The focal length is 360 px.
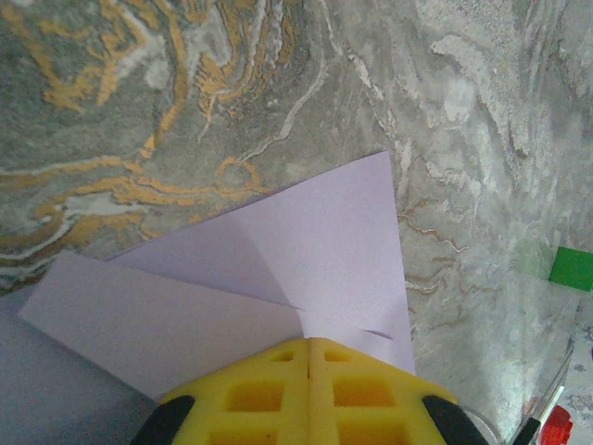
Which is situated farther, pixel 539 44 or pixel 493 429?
pixel 493 429

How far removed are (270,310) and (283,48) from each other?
0.178 ft

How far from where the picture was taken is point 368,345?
0.11 m

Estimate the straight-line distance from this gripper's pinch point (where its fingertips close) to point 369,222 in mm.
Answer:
40

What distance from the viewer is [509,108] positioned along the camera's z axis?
16.1 centimetres

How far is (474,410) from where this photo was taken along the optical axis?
22.7cm

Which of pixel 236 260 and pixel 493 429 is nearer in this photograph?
pixel 236 260

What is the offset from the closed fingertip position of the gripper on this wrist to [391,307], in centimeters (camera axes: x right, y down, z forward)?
(2.9, -0.7, 2.7)

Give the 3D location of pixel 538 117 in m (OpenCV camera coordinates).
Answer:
(0.128, -0.057, 0.194)

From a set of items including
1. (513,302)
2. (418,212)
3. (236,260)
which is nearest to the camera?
(236,260)

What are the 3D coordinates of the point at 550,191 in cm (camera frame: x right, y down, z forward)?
(17.1, -2.2, 24.7)

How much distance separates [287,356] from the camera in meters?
0.08

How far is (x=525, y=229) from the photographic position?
8.71 inches

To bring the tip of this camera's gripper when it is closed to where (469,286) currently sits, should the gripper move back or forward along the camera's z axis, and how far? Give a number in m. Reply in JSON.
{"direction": "forward", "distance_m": 0.079}

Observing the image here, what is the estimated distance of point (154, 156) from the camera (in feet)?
0.19

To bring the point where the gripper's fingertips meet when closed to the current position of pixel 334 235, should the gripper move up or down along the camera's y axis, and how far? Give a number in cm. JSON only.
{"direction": "up", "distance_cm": 3.2}

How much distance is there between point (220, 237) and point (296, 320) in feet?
0.10

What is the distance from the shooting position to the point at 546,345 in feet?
1.21

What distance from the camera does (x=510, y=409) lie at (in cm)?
31.0

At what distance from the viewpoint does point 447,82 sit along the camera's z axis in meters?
0.12

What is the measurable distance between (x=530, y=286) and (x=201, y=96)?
282 mm

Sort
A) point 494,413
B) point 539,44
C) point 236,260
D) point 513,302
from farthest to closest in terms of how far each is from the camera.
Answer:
point 494,413, point 513,302, point 539,44, point 236,260

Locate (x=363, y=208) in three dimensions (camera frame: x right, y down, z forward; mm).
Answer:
(17, -4, 99)

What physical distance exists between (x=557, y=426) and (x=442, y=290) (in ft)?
1.60

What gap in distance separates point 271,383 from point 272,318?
1.4cm

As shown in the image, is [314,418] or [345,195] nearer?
[314,418]
